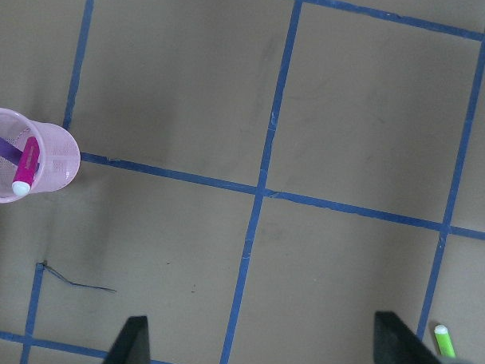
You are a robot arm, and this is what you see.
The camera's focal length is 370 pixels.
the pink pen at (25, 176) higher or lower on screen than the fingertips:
higher
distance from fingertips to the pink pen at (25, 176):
276mm
